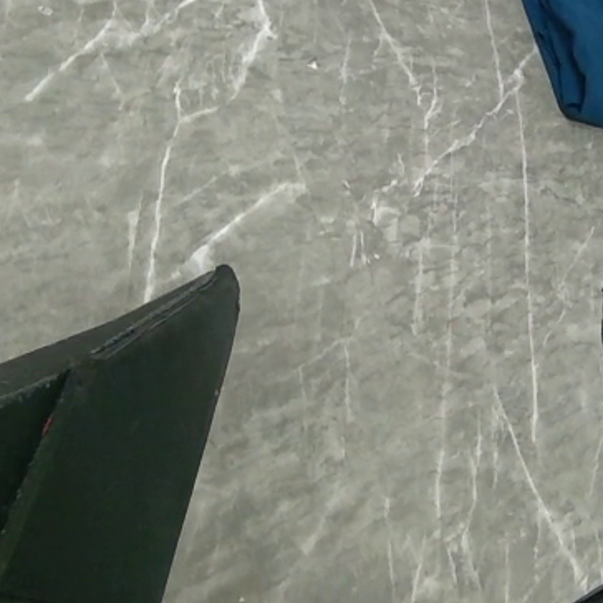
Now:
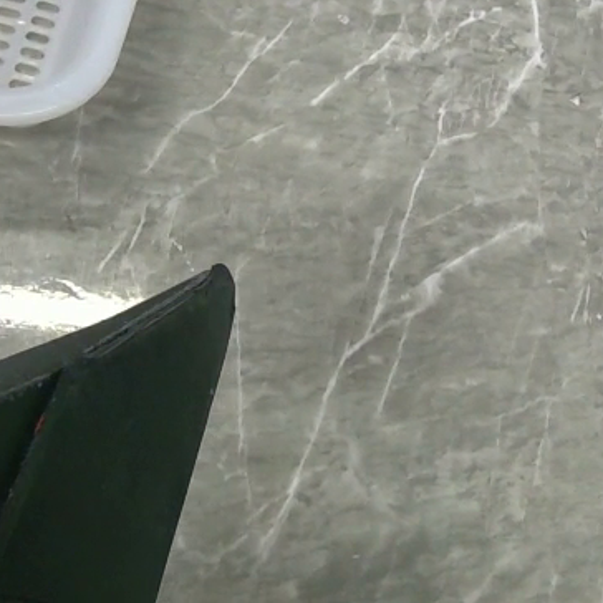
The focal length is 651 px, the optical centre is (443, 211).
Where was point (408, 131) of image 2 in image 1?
[144, 114]
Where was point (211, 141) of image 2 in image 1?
out of view
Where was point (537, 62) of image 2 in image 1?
[267, 33]
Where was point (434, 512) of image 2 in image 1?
[253, 474]
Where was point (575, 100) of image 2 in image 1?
[312, 64]
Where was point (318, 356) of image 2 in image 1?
hidden
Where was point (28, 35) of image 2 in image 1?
out of view
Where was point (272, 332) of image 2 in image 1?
[28, 339]
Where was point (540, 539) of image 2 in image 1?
[365, 470]
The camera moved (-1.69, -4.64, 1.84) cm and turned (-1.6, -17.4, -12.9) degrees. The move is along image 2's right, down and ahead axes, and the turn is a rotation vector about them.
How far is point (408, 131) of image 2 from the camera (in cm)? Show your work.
Same point in image 1: (144, 114)
Lens distortion: small
With the camera's turn undone = (144, 114) rotated by (1.6, 17.4, 12.9) degrees = (386, 65)
Parallax in y = 65 - 131 = -66 px
Pixels from centre = 65 - 211 = -146 px
Depth = (focal length * move down - pixels from centre * move ahead) / parallax = (651 * (-4.64) - (-146) * 1.84) / (-66) = (-3020.64 - (-268.64)) / (-66) = -2752 / (-66) = 41.7 cm
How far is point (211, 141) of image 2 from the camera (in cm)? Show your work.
Same point in image 1: out of view, so can't triangulate
Depth by eye: about 36.0 cm
